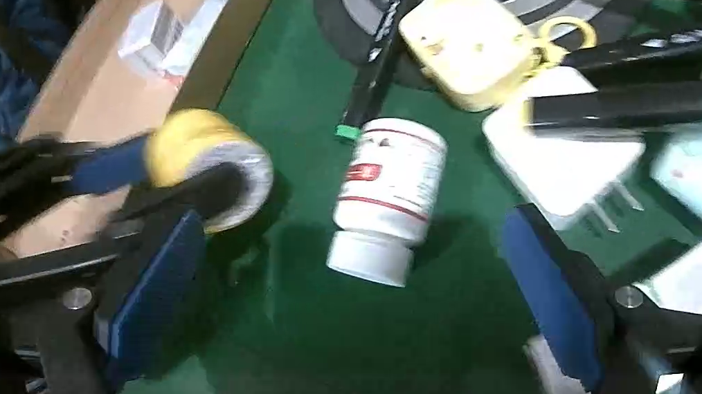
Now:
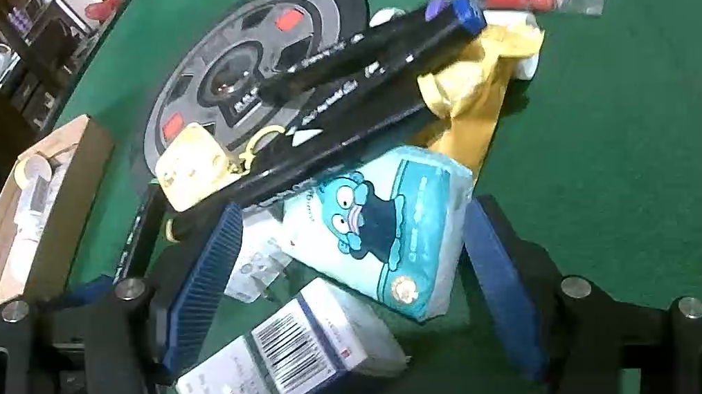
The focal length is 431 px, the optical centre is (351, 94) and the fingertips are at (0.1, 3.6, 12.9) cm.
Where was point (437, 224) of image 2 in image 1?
out of view
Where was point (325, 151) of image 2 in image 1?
out of view
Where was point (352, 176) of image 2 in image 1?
out of view
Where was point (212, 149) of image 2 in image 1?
[510, 25]
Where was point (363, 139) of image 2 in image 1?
out of view
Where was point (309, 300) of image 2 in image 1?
out of view
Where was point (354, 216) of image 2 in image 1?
out of view
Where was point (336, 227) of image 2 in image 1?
out of view
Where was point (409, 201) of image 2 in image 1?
out of view
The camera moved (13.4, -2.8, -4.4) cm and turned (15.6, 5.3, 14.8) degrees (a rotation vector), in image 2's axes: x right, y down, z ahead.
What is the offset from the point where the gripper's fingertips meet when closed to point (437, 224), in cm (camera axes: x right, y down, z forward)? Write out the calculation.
In image 1: out of view, so can't triangulate
Depth: about 12.7 cm
Right of the camera: about 2.7 cm
Down from the camera: about 4.0 cm
From the fingertips = (right, down, depth) - fingertips = (2.7, 4.0, 12.7) - (0.1, 3.6, 12.9) = (2.6, 0.4, -0.2) cm
Would the fingertips close on that exact spot? maybe
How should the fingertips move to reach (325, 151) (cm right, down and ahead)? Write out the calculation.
In image 1: out of view, so can't triangulate
Depth: about 15.2 cm
Right of the camera = (x - centre x) * depth / focal length = (325 - 351) * 15.2 / 431 = -0.9 cm
Down from the camera = (y - centre y) * depth / focal length = (151 - 94) * 15.2 / 431 = 2.0 cm
From the fingertips = (right, down, depth) - fingertips = (-0.9, 2.0, 15.2) - (0.1, 3.6, 12.9) = (-1.0, -1.6, 2.3) cm
Would the fingertips close on that exact spot? no
